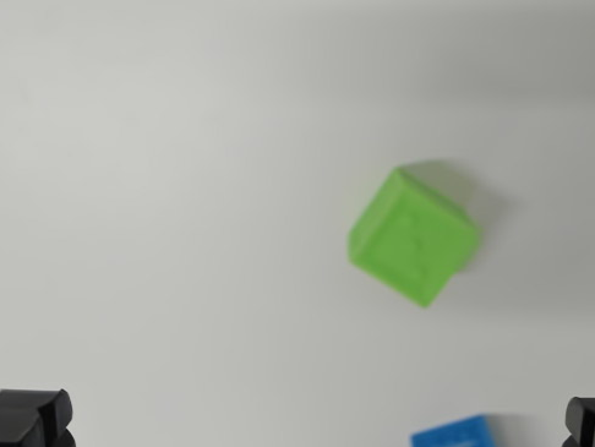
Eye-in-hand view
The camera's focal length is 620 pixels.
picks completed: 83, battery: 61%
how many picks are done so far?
83 picks are done so far.
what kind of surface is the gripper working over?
It's a plain, smooth, light grey or off-white surface.
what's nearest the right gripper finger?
the blue block
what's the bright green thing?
a cube-shaped block
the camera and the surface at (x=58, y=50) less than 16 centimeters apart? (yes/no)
no
